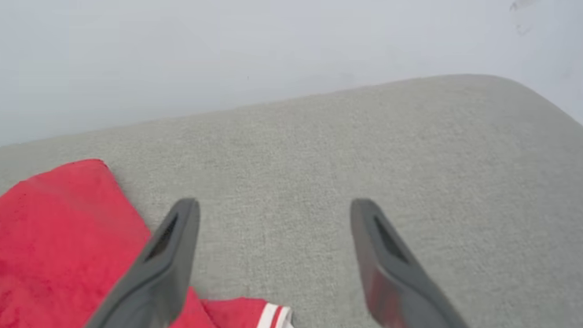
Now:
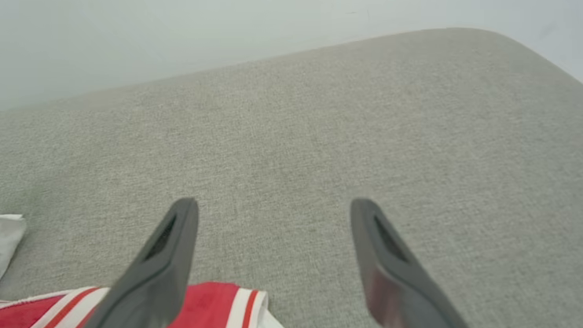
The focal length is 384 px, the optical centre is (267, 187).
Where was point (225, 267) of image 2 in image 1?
[254, 285]
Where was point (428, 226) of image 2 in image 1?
[431, 260]
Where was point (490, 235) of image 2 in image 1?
[486, 270]
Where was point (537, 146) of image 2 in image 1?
[537, 192]
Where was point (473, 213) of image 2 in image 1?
[472, 250]
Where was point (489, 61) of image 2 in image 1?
[500, 109]
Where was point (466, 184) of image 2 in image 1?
[468, 223]
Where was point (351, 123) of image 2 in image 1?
[369, 164]
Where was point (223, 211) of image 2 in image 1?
[253, 237]
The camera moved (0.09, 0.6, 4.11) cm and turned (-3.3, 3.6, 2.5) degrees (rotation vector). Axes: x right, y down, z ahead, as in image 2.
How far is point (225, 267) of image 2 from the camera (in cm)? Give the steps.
In image 1: (254, 285)
Lens distortion: small
Corrected for the turn = (254, 285) rotated by (3.3, -3.6, -2.5) degrees = (234, 263)
Disparity in x = 234 - 225 = 9 px, too small to triangulate
Depth by eye: about 22.3 cm
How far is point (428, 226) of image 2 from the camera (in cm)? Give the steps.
In image 1: (431, 260)
Lens distortion: small
Corrected for the turn = (431, 260) rotated by (3.3, -3.6, -2.5) degrees = (404, 229)
Disparity in x = 404 - 428 = -24 px
Pixels from centre = 404 - 267 = 137 px
Depth = (focal length * move right - pixels from centre * move ahead) / disparity = (384 * 0.09 - 137 * 4.11) / (-24) = (34.56 - 563.07) / (-24) = -528.51 / (-24) = 22.0 cm
